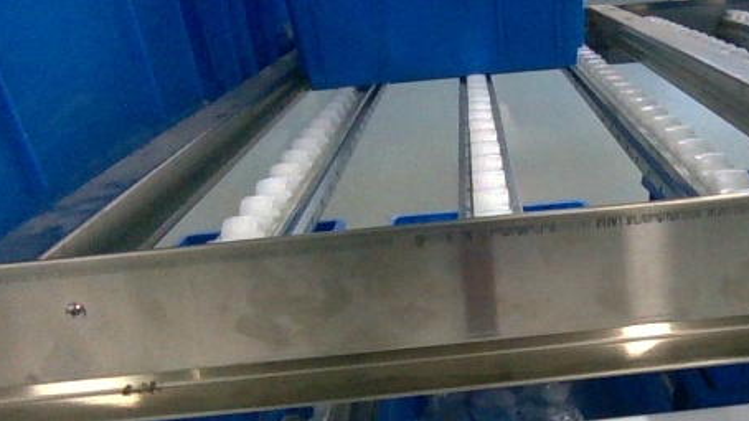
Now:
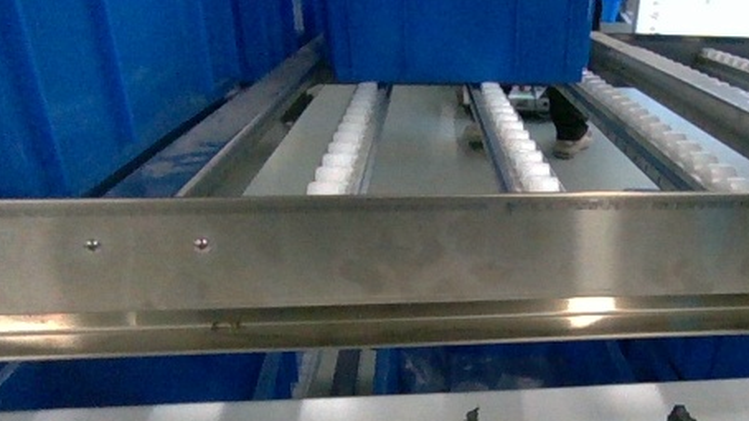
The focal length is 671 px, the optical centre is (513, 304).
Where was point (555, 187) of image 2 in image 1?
[503, 202]
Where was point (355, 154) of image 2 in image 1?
[299, 175]
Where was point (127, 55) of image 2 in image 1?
[28, 92]
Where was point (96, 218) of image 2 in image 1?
out of view
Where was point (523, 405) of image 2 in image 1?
out of view
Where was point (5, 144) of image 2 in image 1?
out of view
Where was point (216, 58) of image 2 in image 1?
[169, 80]
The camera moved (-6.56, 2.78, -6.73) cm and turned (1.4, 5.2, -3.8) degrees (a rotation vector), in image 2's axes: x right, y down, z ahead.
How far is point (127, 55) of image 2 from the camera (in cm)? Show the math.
In image 1: (28, 92)
Lens distortion: small
Without the rotation = (28, 92) rotated by (-1.4, -5.2, 3.8) degrees = (-51, 59)
Disparity in x = -51 - 127 = -178 px
Pixels from centre = -51 - 513 = -564 px
Depth = (focal length * move right - pixels from centre * move ahead) / disparity = (671 * (-6.56) - (-564) * (-6.73)) / (-178) = (-4401.76 - 3795.72) / (-178) = -8197.48 / (-178) = 46.1 cm
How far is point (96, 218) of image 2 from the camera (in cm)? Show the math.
In image 1: out of view, so can't triangulate
Estimated depth: about 34.3 cm
